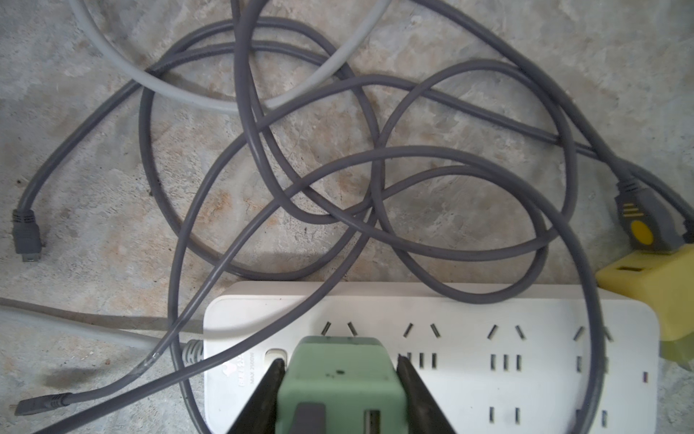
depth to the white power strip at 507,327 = 5 in
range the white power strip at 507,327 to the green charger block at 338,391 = 4 in
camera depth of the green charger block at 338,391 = 3 in
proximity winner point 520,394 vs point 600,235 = Point 520,394
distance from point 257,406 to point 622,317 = 7 in
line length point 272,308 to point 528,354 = 5 in
